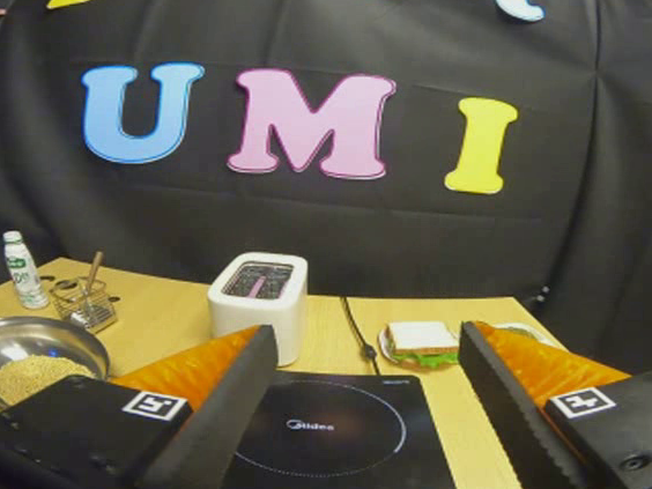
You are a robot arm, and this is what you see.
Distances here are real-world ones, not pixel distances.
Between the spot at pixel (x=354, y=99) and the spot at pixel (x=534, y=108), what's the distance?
roughly 0.487 m
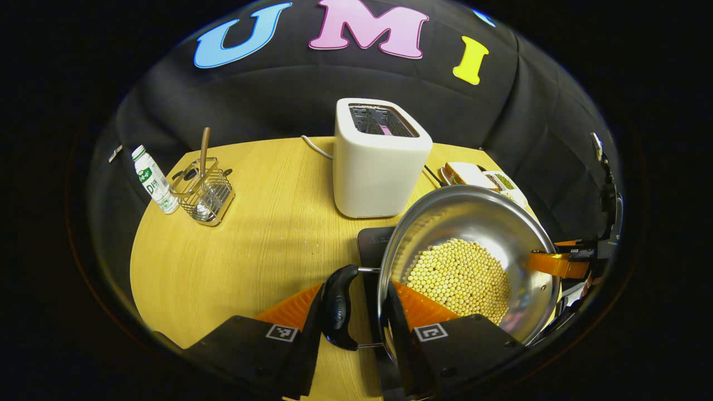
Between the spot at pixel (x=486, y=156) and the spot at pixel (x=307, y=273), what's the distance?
roughly 0.648 m
